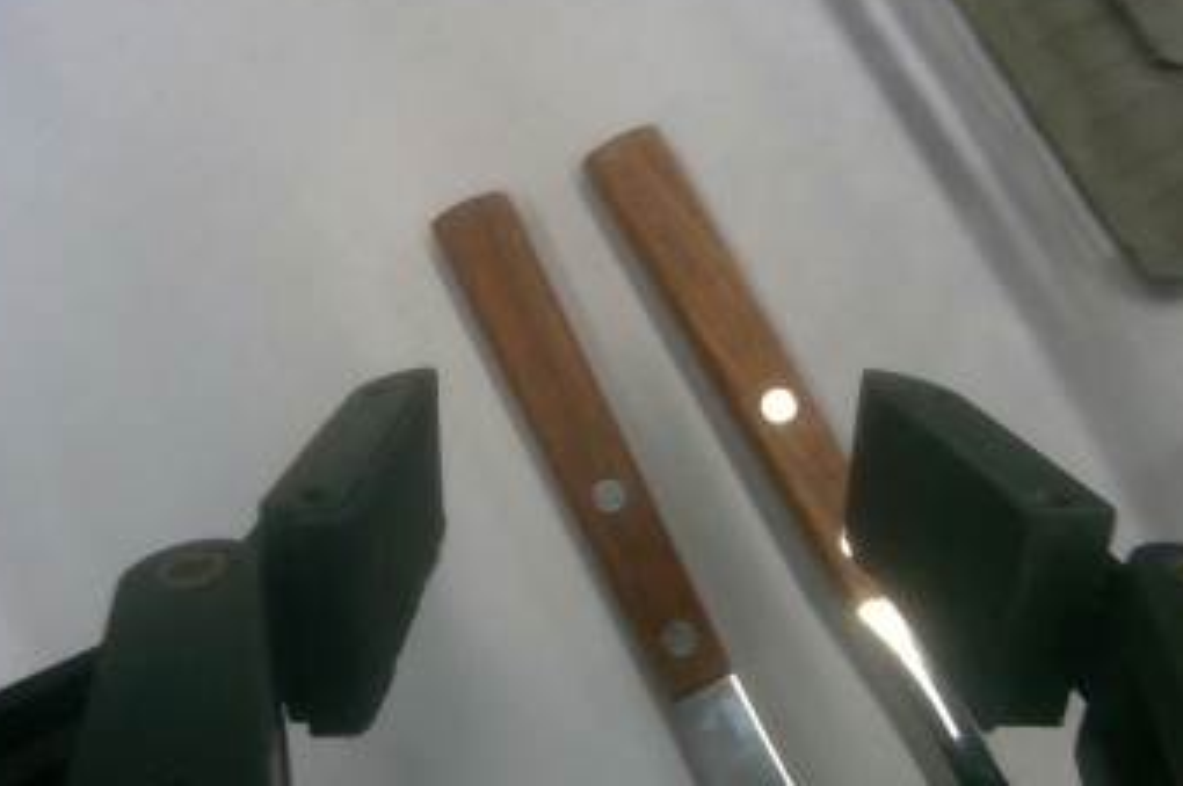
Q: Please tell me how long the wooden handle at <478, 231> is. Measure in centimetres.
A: 9.7
